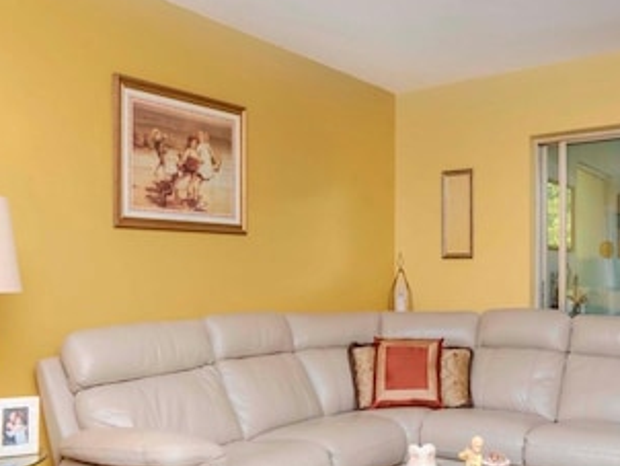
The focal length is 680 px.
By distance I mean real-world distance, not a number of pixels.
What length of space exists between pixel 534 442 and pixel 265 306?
5.49 feet

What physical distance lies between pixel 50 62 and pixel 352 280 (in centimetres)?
214

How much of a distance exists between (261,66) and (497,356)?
6.76 feet

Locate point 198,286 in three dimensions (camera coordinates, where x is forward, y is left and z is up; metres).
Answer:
(3.52, 0.53, -0.28)

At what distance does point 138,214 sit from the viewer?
10.8ft

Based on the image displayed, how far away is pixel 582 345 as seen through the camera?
3.46 m

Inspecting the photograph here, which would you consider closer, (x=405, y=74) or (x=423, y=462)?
(x=423, y=462)

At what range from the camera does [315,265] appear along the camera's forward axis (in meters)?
4.18

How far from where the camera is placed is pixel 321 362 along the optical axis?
3628mm

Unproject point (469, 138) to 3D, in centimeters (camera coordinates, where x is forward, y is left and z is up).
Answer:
(446, -107, 63)

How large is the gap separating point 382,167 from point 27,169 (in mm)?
2400

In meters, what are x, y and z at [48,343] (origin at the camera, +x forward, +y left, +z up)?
(2.94, 1.02, -0.46)

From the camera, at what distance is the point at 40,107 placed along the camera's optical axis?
299 centimetres

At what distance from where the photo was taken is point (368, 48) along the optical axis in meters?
3.94

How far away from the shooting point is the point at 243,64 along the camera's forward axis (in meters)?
3.79

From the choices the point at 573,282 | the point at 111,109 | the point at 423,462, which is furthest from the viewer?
the point at 573,282

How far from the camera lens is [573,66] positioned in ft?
13.0

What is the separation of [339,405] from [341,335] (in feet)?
1.40

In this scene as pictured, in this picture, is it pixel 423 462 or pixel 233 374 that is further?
pixel 233 374

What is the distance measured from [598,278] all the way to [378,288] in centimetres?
147

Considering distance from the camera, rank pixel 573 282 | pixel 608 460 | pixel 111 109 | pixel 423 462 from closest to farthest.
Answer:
pixel 423 462, pixel 608 460, pixel 111 109, pixel 573 282

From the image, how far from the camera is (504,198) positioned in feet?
14.0

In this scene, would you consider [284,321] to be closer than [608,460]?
No
